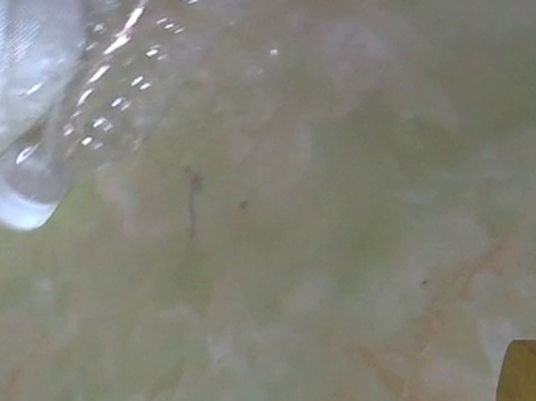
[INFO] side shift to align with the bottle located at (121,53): 35 millimeters left
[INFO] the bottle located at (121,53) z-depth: 293 millimeters
